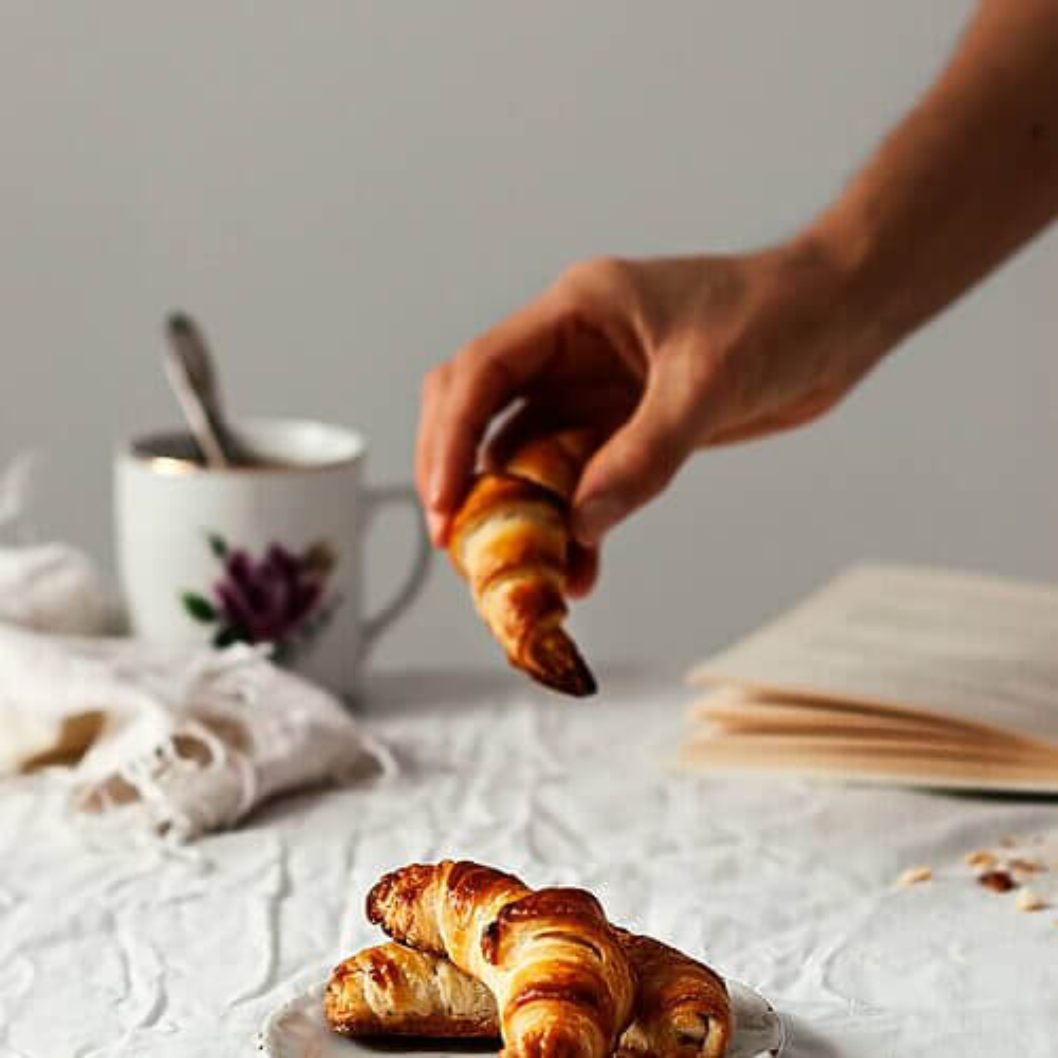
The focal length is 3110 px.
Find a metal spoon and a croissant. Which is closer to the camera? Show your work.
Metal spoon: at (197, 390), depth ≈ 115.6 cm
Croissant: at (525, 557), depth ≈ 93.6 cm
Compare the depths: 93.6 < 115.6
Closer: croissant
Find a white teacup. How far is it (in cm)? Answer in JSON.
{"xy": [257, 546], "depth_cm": 110.1}
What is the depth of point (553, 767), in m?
1.06
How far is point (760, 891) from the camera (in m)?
0.94
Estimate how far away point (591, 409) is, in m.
1.08
